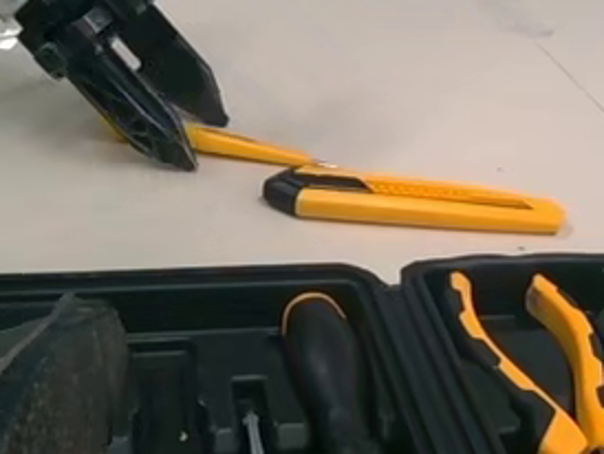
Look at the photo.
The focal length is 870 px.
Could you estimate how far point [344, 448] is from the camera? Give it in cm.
25.3 centimeters
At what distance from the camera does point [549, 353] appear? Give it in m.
0.300 meters
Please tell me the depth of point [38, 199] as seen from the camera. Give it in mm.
399 millimeters
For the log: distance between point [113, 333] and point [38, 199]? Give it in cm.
31.4 centimeters
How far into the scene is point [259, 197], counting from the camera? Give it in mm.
419 millimeters
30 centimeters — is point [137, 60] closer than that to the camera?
no
